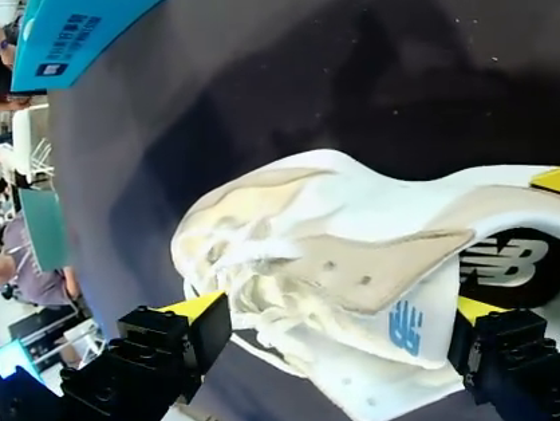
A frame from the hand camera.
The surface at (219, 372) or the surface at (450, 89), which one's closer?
The surface at (450, 89).
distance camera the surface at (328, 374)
10.5 cm.
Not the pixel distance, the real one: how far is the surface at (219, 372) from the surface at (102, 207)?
29.9 cm.
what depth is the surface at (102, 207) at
39.1 cm.
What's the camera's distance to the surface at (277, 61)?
18.4 cm.
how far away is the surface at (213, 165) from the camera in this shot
23.8 cm.
